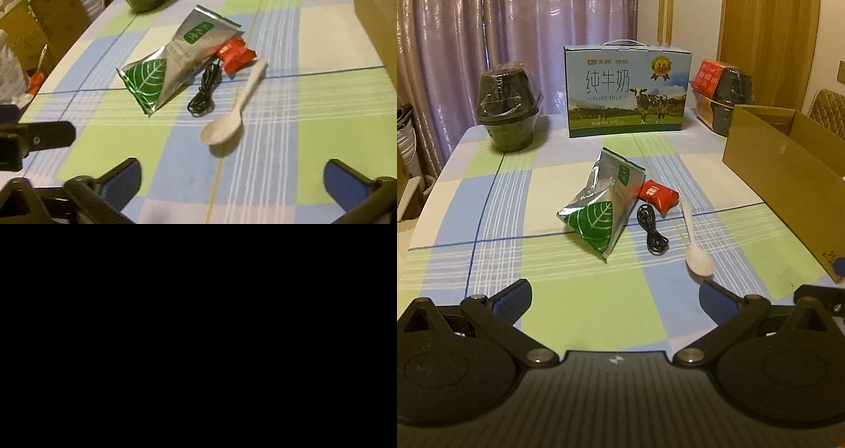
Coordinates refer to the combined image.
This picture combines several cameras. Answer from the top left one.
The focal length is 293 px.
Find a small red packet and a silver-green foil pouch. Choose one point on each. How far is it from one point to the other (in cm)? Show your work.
Small red packet: pixel (235, 54), depth ≈ 38.5 cm
Silver-green foil pouch: pixel (175, 63), depth ≈ 38.4 cm
Offset across the image ≈ 8.1 cm
Depth offset = 38.5 - 38.4 = 0.1 cm
Total distance = sqrt(offset across the image^2 + depth offset^2) = sqrt(8.1^2 + 0.1^2) = 8.1 cm
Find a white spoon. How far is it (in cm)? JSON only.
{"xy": [224, 129], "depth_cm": 31.1}
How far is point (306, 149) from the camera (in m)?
0.271
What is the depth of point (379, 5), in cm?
29.0
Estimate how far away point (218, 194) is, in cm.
25.7
